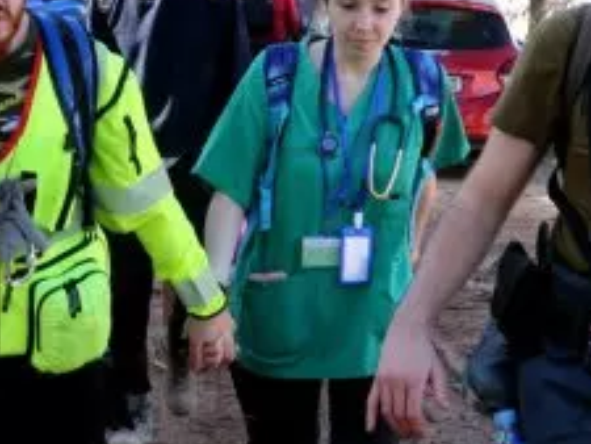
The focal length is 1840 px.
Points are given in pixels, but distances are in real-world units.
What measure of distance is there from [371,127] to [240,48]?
1.99 metres

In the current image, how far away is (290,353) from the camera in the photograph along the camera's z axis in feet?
13.4

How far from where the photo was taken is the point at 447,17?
52.3 ft

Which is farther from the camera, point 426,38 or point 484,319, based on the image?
point 426,38

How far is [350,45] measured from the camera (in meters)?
4.21

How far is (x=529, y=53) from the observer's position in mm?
3032

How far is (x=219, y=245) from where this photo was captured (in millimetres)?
4211

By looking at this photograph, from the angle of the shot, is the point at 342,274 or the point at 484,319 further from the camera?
the point at 484,319

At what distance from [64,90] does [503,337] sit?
942 mm

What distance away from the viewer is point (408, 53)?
436 centimetres

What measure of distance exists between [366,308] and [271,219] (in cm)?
29

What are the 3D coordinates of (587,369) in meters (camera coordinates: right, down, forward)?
(0.46, 0.23, 2.92)

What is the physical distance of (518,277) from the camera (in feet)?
9.91

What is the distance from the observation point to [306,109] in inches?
165

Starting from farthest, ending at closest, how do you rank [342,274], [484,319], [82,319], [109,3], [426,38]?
1. [426,38]
2. [484,319]
3. [109,3]
4. [342,274]
5. [82,319]

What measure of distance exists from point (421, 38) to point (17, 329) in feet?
41.7

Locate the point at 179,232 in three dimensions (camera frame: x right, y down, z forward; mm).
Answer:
(-229, 21, 3655)

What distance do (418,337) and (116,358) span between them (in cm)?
292

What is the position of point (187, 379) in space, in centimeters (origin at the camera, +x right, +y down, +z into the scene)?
(-34, 50, 590)

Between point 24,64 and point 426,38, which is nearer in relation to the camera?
point 24,64

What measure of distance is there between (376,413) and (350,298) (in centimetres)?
82

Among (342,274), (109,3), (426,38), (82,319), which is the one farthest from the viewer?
(426,38)

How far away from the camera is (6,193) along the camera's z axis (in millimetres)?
3249
